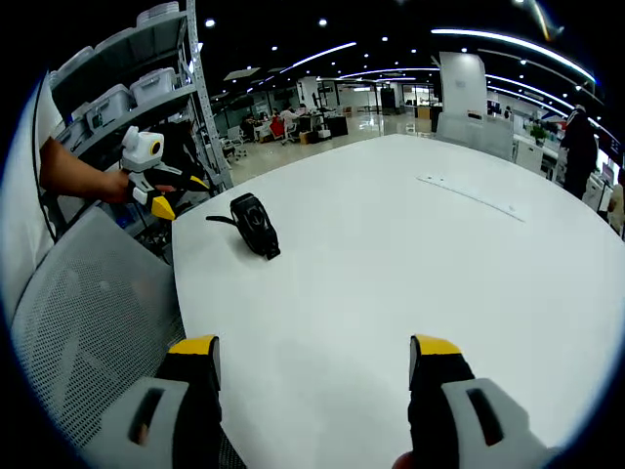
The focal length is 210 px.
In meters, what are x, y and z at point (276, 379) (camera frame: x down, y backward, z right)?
(0.134, -0.165, -0.038)

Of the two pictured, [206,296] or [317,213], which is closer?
[206,296]

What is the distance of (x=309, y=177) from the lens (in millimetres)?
564

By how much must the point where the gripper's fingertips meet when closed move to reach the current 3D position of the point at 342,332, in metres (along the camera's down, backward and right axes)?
(0.033, -0.073, 0.023)

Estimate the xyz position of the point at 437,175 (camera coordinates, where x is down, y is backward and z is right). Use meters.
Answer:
(-0.178, -0.472, 0.326)

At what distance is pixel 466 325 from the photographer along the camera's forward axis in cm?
16.7

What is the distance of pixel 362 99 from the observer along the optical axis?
5.06m

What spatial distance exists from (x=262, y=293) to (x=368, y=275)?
0.14 meters

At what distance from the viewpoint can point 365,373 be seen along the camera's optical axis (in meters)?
0.16

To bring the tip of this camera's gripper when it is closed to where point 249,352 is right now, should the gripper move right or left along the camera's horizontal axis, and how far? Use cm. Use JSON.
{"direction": "left", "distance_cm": 7.6}

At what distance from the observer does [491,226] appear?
280mm

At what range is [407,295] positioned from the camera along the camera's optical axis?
218mm

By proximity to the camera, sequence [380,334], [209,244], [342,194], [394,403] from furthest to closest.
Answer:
[342,194] → [209,244] → [380,334] → [394,403]

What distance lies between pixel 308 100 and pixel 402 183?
6.19 meters

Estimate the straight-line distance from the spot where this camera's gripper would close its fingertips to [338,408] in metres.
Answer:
0.09

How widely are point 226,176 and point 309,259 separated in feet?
3.04

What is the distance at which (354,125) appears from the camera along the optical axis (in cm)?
472.2

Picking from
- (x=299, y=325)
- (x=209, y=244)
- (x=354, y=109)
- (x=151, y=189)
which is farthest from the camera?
(x=354, y=109)

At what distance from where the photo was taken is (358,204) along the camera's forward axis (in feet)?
1.31

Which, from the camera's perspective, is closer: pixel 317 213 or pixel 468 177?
pixel 317 213

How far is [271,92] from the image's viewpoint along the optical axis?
492.4 centimetres

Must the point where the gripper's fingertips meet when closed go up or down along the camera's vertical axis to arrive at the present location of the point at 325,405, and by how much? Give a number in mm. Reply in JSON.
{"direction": "down", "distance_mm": 83}

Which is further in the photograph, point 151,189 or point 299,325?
point 151,189

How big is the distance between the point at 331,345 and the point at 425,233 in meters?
0.23

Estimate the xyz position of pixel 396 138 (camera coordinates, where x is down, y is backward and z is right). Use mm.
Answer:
(-515, -889, 403)

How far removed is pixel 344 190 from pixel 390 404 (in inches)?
16.60

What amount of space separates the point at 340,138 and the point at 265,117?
2584 mm
